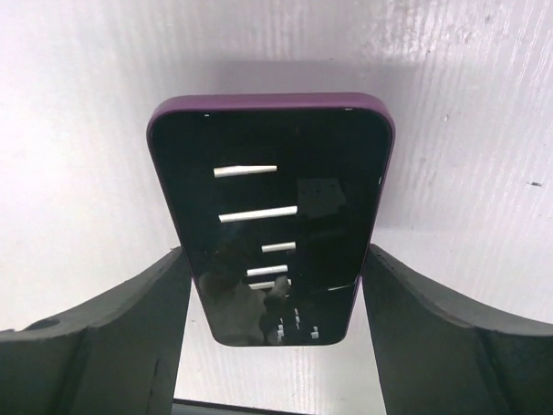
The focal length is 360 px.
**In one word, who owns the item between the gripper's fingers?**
Unknown

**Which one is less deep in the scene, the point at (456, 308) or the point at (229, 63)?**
The point at (456, 308)

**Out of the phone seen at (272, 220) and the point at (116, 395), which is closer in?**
The point at (116, 395)

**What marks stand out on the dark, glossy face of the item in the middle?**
Short white bars, roughly horizontal

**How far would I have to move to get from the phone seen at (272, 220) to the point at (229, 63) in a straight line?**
6.3 centimetres

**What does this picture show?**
Two dark gripper fingers are at either side of a flat, glossy black object with a purple edge, above a pale, finely ridged surface.

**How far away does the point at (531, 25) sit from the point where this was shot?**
11.6 centimetres

